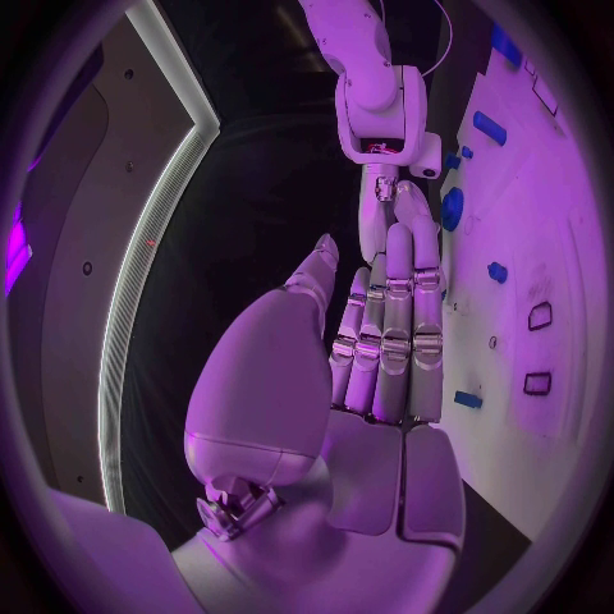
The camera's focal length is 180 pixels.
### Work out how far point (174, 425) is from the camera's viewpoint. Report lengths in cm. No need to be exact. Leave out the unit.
67

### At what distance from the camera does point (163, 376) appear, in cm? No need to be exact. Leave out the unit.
75

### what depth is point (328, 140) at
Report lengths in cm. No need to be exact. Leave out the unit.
75

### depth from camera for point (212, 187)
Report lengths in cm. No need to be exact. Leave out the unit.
91

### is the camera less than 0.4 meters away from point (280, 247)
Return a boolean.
false

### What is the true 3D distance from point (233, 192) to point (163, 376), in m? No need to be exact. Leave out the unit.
0.93

